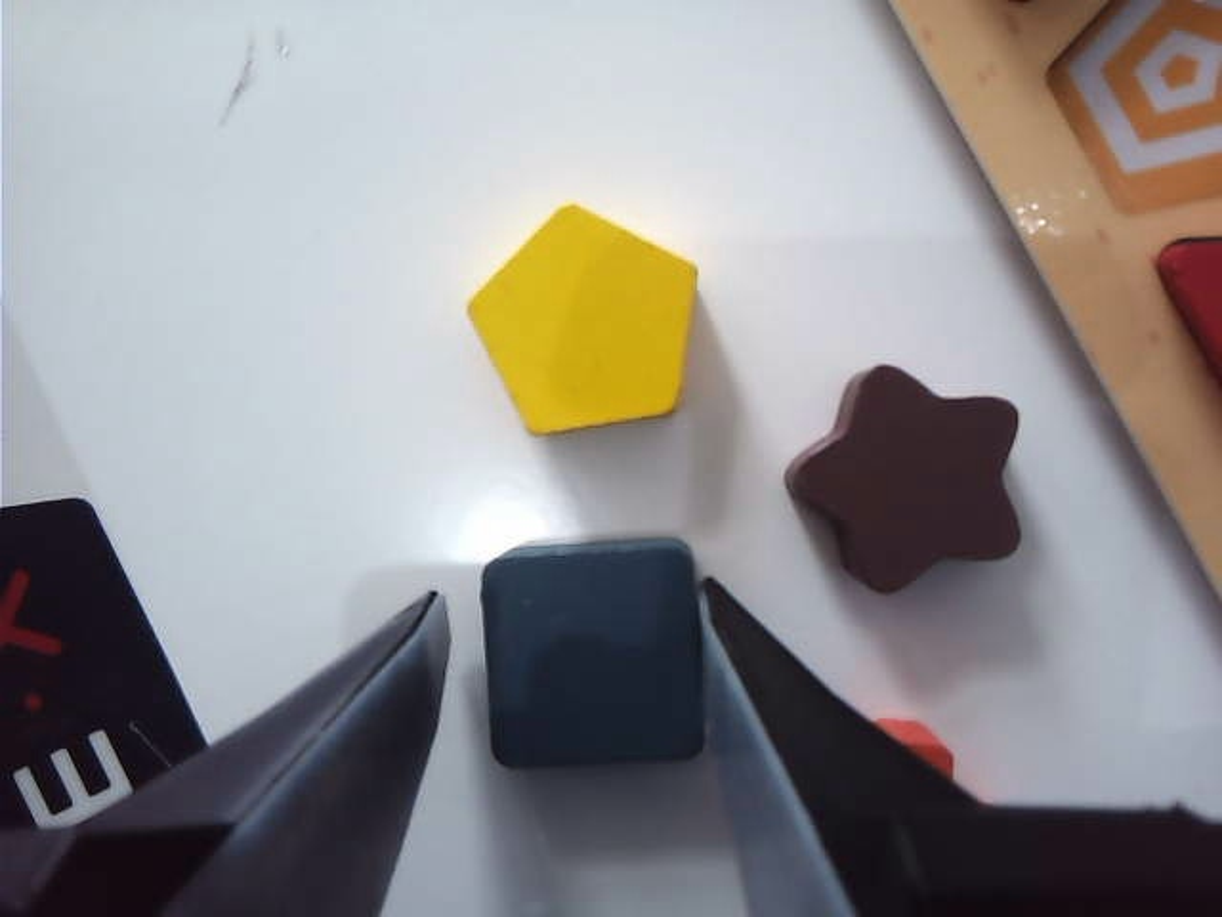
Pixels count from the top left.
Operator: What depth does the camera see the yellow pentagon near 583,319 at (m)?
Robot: Its depth is about 0.134 m.
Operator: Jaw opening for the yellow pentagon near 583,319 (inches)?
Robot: About 1.4 in.
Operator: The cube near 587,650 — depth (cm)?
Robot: 12.9 cm or so.
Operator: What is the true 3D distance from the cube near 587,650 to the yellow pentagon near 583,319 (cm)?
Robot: ~5.0 cm
